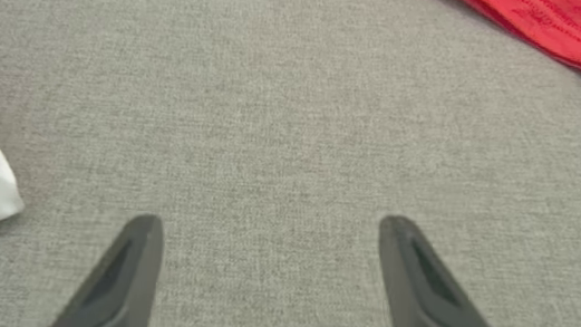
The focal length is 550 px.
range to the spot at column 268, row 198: 7 in.
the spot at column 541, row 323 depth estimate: 6 in.
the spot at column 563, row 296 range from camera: 7 in.
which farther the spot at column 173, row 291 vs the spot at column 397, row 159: The spot at column 397, row 159.
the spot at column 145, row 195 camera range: 7 in.
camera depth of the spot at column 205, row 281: 6 in.
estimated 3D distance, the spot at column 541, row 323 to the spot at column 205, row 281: 4 in.
